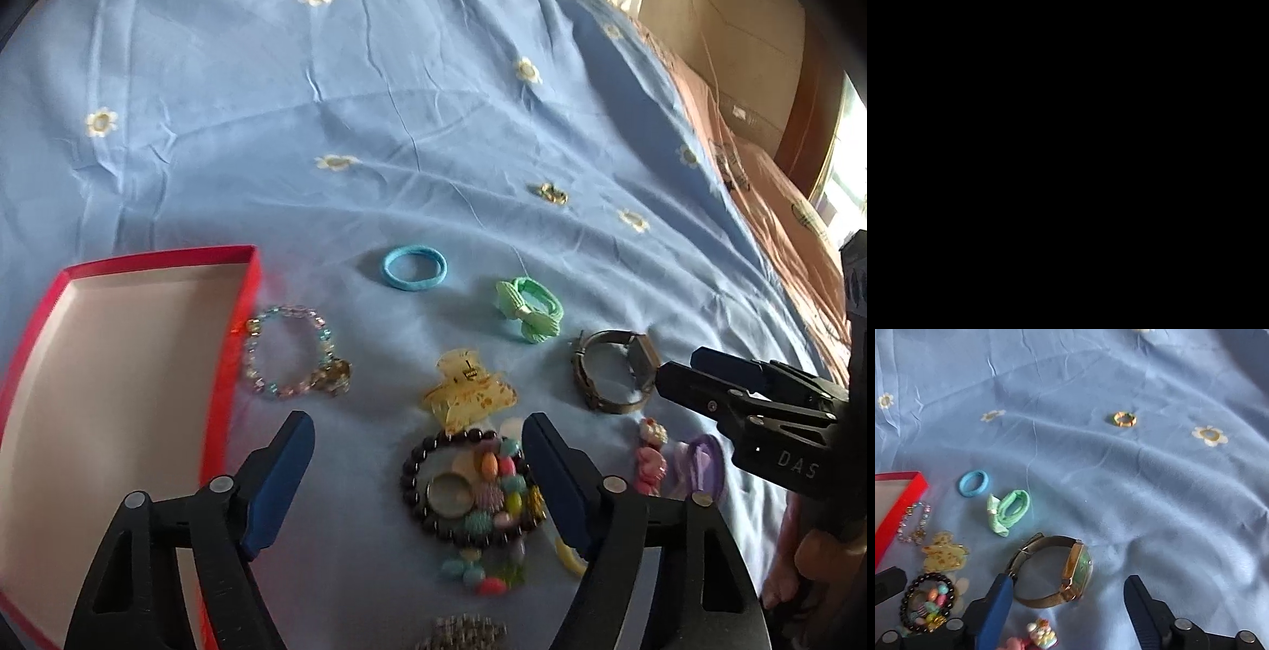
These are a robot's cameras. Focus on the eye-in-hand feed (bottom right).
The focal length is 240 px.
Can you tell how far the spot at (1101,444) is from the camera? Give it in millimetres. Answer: Roughly 240 mm from the viewpoint.
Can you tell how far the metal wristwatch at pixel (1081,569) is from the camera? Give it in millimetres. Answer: Roughly 147 mm from the viewpoint.
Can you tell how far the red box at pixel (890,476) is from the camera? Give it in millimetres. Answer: Roughly 305 mm from the viewpoint.
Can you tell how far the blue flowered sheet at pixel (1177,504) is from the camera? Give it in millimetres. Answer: Roughly 175 mm from the viewpoint.
